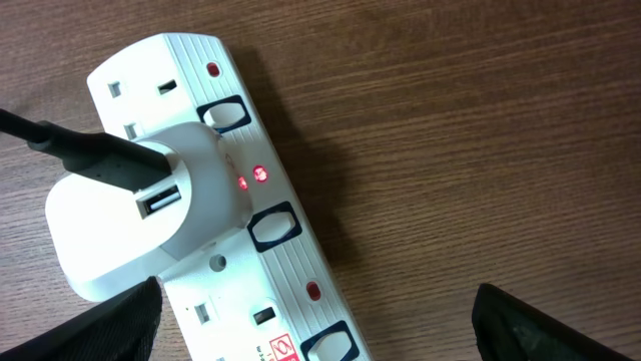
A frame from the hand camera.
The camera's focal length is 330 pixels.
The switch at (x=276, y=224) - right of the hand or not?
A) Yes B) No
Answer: B) No
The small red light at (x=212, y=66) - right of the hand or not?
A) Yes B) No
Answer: B) No
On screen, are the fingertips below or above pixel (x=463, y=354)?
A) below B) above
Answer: B) above
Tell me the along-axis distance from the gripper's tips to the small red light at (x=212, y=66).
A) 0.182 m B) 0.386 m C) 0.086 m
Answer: C) 0.086 m
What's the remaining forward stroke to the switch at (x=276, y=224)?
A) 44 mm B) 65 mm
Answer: A) 44 mm
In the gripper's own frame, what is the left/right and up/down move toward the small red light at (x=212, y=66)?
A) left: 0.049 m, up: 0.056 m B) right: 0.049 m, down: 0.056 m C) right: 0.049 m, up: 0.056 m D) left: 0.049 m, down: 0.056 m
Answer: A) left: 0.049 m, up: 0.056 m
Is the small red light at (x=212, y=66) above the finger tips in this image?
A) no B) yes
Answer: B) yes
